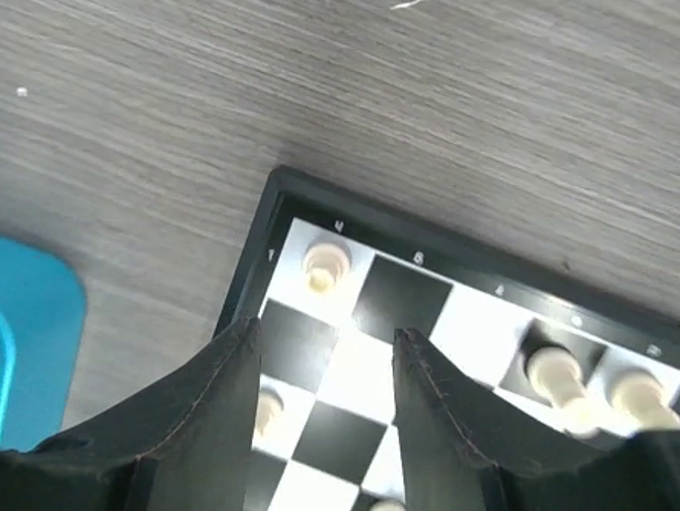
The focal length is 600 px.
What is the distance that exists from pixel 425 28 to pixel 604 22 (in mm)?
63

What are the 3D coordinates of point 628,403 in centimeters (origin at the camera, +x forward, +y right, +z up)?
(21.7, 10.5, -5.4)

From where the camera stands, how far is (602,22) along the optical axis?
0.21 m

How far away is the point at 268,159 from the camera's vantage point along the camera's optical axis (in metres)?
0.23

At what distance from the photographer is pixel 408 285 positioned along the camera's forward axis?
223mm

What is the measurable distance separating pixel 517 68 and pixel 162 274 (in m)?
0.16

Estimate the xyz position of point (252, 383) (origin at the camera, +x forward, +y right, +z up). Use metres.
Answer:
(0.136, -0.020, -0.029)

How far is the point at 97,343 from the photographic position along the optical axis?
25.6 cm

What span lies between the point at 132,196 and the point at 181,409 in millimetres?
169

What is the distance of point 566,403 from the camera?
0.21 m

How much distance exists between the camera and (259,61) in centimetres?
22.4

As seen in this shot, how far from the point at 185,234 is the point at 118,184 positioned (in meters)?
0.03

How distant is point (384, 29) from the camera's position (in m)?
0.22

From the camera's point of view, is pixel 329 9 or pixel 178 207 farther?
pixel 178 207

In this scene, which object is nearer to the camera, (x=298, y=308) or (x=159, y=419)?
(x=159, y=419)

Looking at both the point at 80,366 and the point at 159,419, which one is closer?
the point at 159,419

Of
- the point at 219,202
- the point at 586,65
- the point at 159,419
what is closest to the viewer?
the point at 159,419

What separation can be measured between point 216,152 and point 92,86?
0.05 metres

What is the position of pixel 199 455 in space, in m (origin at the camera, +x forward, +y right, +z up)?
(0.083, -0.020, -0.028)

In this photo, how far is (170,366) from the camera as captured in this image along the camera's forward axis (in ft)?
0.84

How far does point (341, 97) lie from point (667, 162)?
4.85 inches

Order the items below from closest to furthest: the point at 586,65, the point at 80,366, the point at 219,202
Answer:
the point at 586,65
the point at 219,202
the point at 80,366

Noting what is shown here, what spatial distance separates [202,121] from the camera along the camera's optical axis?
231 mm
